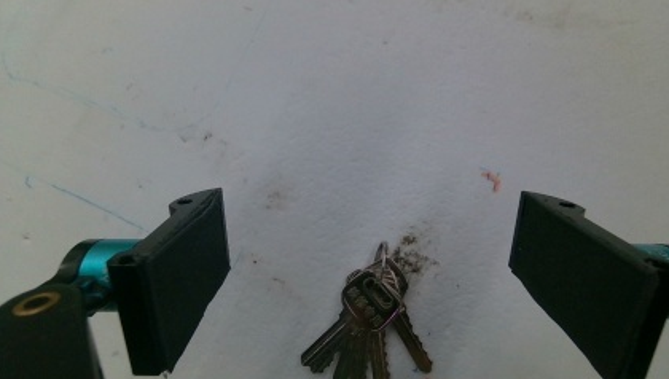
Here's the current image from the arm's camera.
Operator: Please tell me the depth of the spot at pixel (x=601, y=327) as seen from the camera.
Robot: 6.8 cm
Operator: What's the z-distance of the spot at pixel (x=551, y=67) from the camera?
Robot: 17.4 cm
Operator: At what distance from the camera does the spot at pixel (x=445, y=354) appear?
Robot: 14.9 cm
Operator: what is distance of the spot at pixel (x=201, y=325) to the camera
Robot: 16.6 cm
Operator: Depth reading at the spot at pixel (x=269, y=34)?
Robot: 20.3 cm
